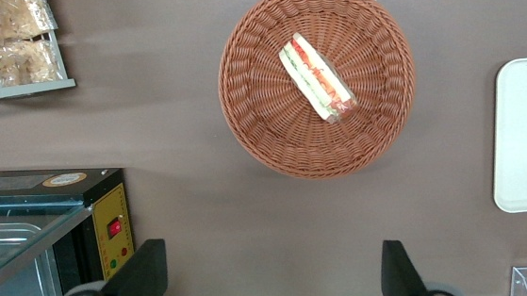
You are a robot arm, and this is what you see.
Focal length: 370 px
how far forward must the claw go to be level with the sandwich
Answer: 35.2 centimetres forward.
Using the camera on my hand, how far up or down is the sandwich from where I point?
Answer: Looks like 6.4 centimetres up.
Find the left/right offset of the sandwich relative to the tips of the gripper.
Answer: I'd say 3.4 centimetres right.
